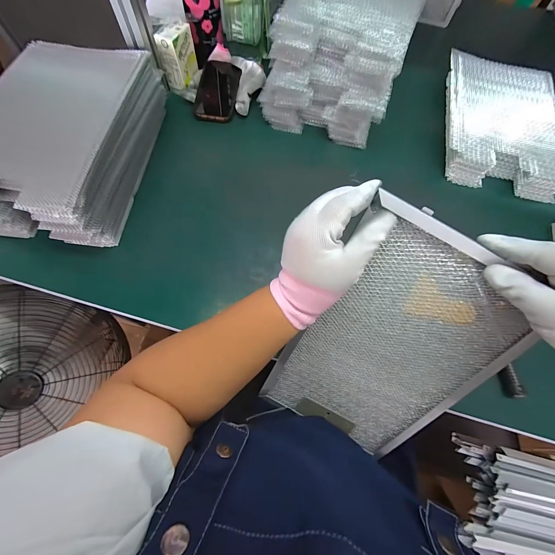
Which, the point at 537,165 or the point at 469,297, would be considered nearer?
the point at 469,297

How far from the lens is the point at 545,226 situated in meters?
0.504

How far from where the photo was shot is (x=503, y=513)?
444 millimetres

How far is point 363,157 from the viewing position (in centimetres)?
54.8

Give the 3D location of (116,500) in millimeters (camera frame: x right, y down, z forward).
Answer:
(-92, 127, 155)

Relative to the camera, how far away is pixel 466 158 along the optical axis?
1.647ft

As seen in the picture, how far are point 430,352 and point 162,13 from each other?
92.2 cm

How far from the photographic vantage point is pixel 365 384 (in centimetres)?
36.2

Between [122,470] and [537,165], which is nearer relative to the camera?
[122,470]

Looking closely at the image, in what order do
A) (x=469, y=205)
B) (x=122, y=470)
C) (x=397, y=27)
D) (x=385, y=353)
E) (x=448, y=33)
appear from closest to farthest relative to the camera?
(x=122, y=470) → (x=385, y=353) → (x=397, y=27) → (x=469, y=205) → (x=448, y=33)

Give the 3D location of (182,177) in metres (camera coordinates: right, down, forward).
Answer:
(-0.179, -0.188, 0.510)

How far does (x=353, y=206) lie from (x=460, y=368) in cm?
22.6

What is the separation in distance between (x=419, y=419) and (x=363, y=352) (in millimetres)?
122

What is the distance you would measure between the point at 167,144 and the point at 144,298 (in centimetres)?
31.6

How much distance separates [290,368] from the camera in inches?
15.26

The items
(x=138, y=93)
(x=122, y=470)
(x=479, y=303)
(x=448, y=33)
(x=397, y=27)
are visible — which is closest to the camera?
(x=122, y=470)

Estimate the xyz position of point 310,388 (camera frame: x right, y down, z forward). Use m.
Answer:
(0.048, 0.162, 0.397)

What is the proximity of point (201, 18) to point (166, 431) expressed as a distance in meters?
0.722

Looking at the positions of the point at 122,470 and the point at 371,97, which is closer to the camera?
the point at 122,470

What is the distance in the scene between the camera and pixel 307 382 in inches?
15.46

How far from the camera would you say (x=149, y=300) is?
1.415ft

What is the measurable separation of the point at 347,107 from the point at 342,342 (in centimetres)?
41.3

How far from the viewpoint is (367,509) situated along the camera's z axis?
195 millimetres
